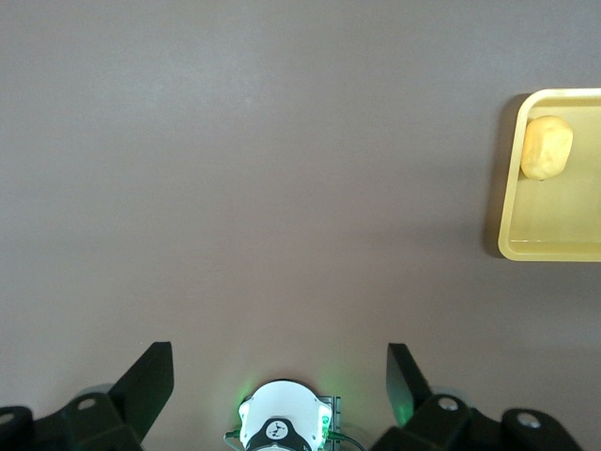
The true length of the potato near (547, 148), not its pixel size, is 9.1 centimetres.
